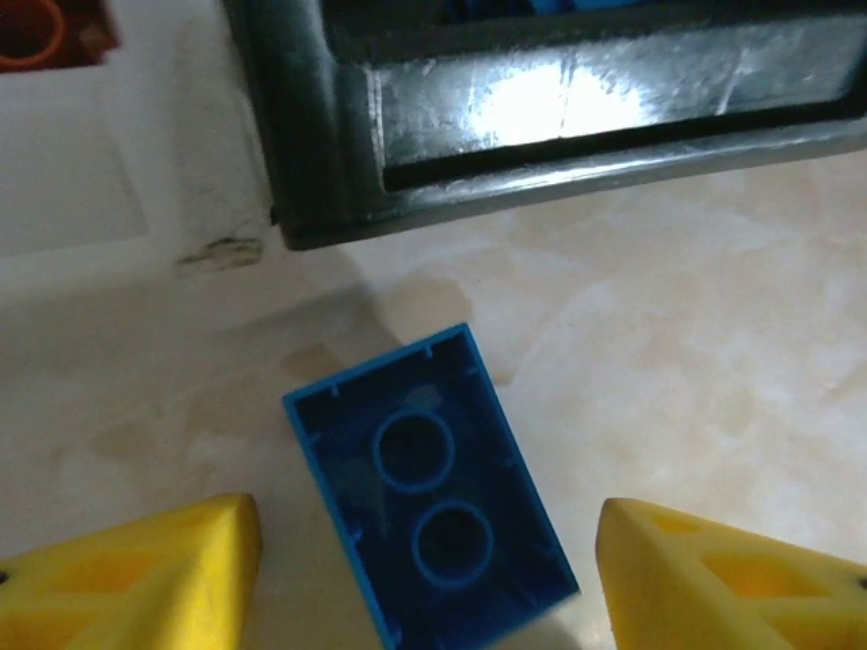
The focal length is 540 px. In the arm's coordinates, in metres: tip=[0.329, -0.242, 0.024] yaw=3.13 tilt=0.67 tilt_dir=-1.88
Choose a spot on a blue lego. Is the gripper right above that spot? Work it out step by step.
Blue lego: pixel (453, 547)
Spot straight below the gripper: (429, 523)
Gap right in the picture ≈ 0.002 m
Gap up in the picture ≈ -0.002 m
Picture right, in the arm's axes = (cos(yaw), sin(yaw)) = (cos(3.13), sin(3.13)) = (-1.000, 0.012)
Picture up, in the arm's axes = (-sin(yaw), cos(yaw)) = (-0.012, -1.000)
Move = gap right × picture right + gap up × picture up = 0.002 × (-1.000, 0.012) + (-0.002) × (-0.012, -1.000) = (-0.002, 0.002) m
Target = tip + move = (0.329, -0.242) + (-0.002, 0.002) = (0.327, -0.240) m
Length of the move = √((-0.002)² + 0.002²) = 0.003 m
Lined up (within 0.02 m)? 0.003 < 0.02, so yes
